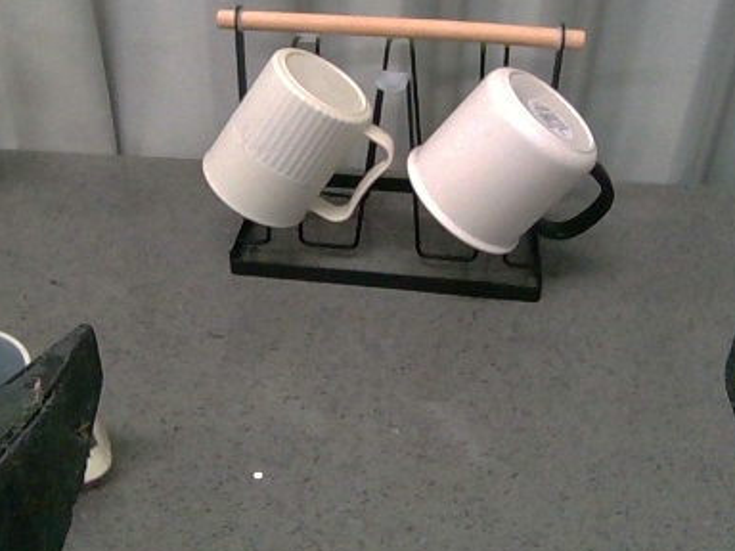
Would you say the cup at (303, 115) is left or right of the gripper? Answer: In this image, the cup at (303, 115) sits on the gripper's left.
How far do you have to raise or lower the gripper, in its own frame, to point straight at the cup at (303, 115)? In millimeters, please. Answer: The gripper's vertical error to the cup at (303, 115), expressed in its own frame, is 135 mm down.
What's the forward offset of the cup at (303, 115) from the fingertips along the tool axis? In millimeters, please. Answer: To be level with the cup at (303, 115), the gripper must still advance 349 mm.
